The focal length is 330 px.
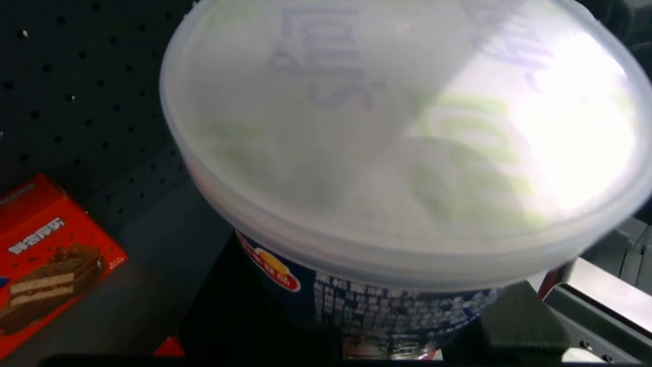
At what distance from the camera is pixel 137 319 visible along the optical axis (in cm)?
28.4

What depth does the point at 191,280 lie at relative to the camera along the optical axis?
30.9cm

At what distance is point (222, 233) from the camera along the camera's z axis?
1.128 feet

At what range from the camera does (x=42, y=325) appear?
10.59 inches

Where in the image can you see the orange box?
[51,266]

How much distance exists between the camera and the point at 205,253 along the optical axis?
0.326 meters

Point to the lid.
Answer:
(409, 133)
